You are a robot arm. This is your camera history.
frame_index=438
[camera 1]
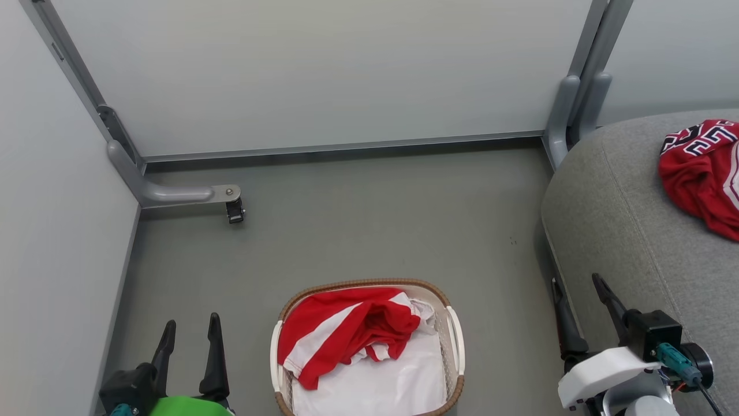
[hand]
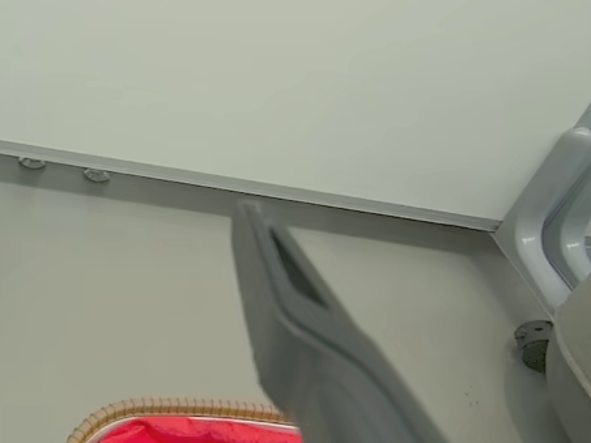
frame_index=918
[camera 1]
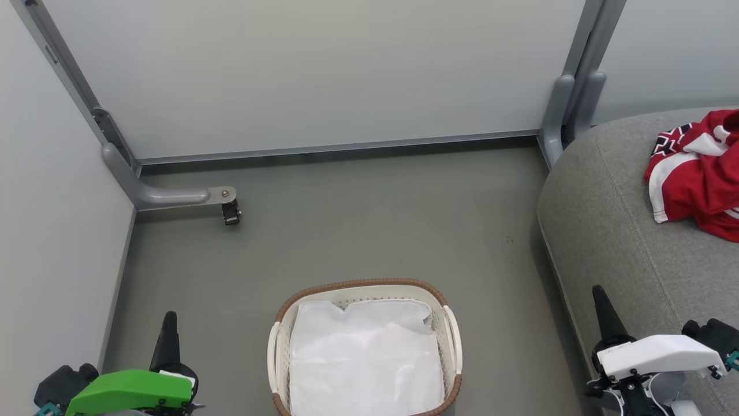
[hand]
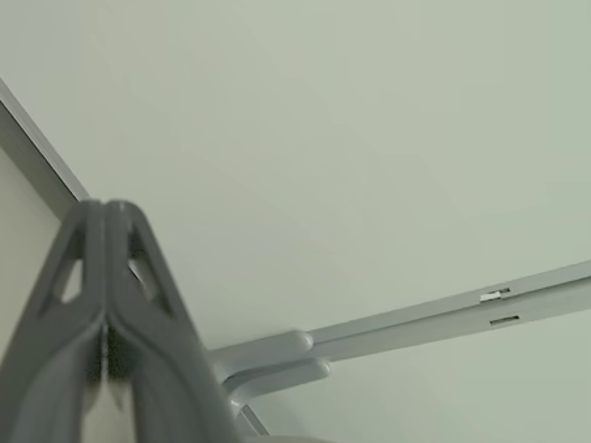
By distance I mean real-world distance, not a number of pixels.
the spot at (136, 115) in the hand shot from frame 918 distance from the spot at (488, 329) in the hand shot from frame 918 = 22 in
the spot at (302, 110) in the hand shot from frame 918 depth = 30 in
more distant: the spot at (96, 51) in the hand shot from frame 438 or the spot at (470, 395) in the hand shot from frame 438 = the spot at (470, 395) in the hand shot from frame 438
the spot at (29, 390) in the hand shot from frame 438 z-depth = 23 in
